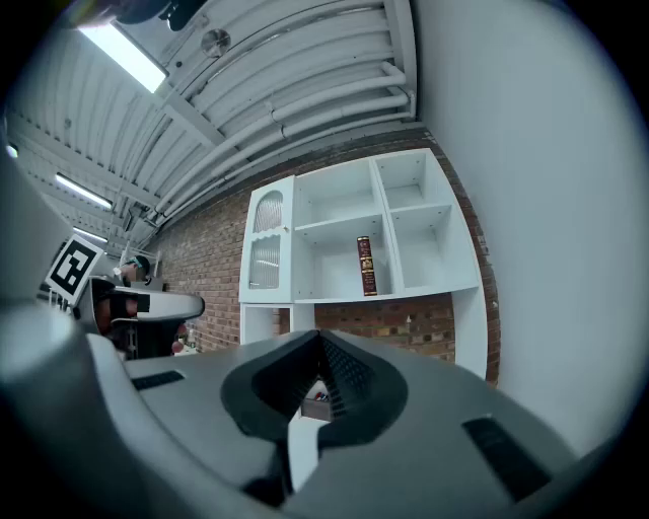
Which is the closer of the two, the spot at pixel 318,238 or the spot at pixel 361,155?
Answer: The spot at pixel 318,238.
What depth does the camera see the spot at pixel 188,275 at?
Answer: 57.4 inches.
Say the depth of the spot at pixel 190,234.
Answer: 66.3 inches.
the depth at the spot at pixel 309,253?
Answer: 32.7 inches.
How far away from the viewer does the spot at pixel 381,301 sit?
Answer: 29.9 inches.
